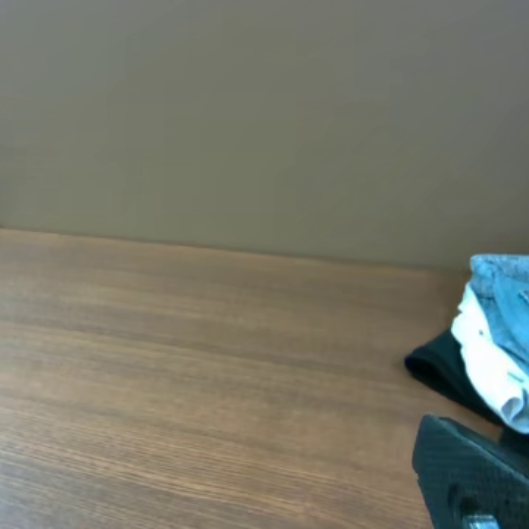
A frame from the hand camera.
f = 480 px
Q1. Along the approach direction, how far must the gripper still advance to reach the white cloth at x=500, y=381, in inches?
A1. 8.7 inches

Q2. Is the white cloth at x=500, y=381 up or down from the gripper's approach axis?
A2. down

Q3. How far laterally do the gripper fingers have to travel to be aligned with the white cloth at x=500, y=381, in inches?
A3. right 9.0 inches

